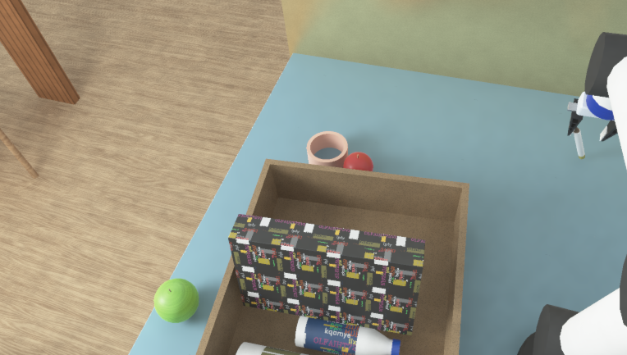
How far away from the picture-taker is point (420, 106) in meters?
1.278

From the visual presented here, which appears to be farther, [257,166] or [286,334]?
[257,166]

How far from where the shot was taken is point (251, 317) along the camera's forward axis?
0.983 meters

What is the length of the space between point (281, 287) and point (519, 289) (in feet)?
1.459

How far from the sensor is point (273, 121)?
50.89 inches

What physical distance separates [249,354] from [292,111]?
0.643m

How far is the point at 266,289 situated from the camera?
89.0 cm

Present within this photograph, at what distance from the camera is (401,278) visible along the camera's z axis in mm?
787

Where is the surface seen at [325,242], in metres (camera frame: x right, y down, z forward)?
(0.018, 0.099, 0.800)

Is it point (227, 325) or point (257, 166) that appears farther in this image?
point (257, 166)

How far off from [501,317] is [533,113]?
0.525 metres

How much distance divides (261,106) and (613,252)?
1877 millimetres

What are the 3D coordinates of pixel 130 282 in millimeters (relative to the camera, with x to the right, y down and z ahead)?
(-725, 417, 2069)

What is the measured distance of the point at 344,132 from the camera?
1.250 meters

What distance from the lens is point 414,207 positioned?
41.77 inches

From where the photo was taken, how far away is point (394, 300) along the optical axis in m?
0.829
